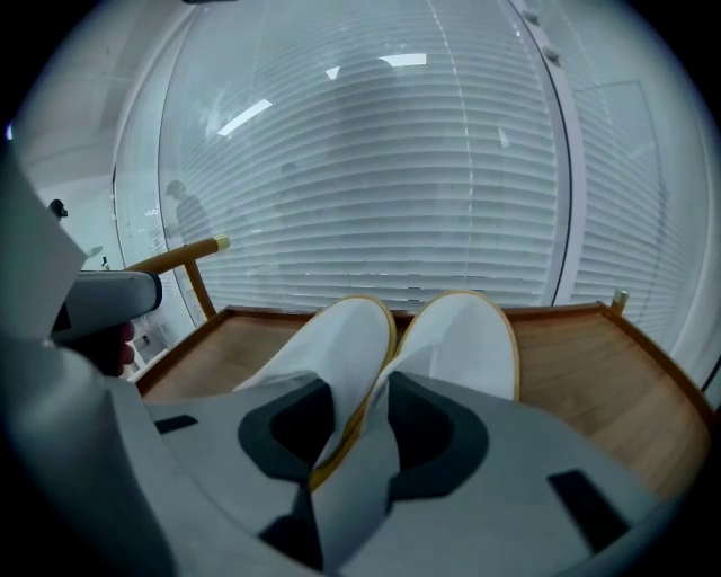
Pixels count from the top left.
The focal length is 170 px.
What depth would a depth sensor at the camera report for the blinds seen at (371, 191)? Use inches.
8.9in
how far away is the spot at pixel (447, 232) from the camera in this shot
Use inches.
8.7in
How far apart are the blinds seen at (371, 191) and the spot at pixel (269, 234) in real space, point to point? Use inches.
8.2in
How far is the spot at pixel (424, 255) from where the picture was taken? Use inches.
9.5in
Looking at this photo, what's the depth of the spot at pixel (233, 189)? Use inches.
10.8in
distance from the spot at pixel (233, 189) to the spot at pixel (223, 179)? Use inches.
1.9in
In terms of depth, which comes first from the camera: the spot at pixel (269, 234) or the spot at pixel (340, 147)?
the spot at pixel (340, 147)
